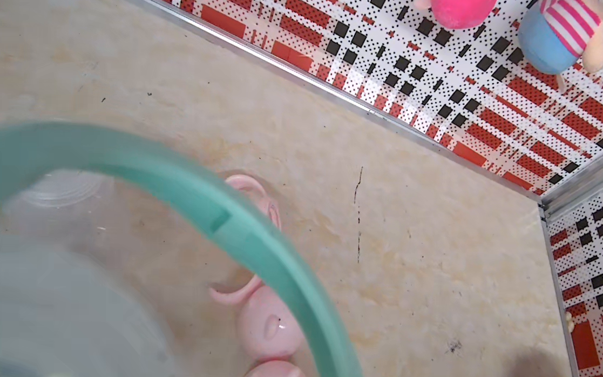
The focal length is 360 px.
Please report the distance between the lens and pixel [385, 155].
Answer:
56.9 centimeters
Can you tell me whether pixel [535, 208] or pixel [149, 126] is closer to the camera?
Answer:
pixel [149, 126]
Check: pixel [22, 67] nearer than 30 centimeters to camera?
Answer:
no
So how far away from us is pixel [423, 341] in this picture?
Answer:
42.6 centimeters
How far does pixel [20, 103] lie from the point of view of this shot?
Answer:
42.1 centimeters
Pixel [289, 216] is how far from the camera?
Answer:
45.6 centimeters
